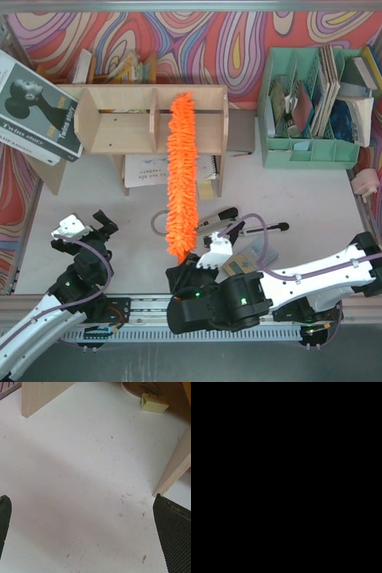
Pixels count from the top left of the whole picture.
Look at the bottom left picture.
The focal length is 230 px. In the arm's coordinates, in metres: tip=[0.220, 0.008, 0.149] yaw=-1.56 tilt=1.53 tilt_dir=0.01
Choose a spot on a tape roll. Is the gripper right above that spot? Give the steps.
Tape roll: at (140, 385)
Where the gripper would land: (54, 563)
Offset right in the picture ≈ 0.159 m
Offset up in the picture ≈ 0.393 m
Picture right, in the arm's axes = (cos(yaw), sin(yaw)) = (cos(-1.56), sin(-1.56)) = (0.011, -1.000)
Picture up, in the arm's axes = (-sin(yaw), cos(yaw)) = (1.000, 0.011)
Move = offset right × picture right + offset up × picture up = 0.159 × (0.011, -1.000) + 0.393 × (1.000, 0.011) = (0.395, -0.155) m
Target = tip + move = (0.220, 0.008) + (0.395, -0.155) = (0.615, -0.147) m
Length of the move = √(0.395² + (-0.155)²) = 0.424 m
Lined up (within 0.02 m)? 0.424 ≥ 0.02, so no
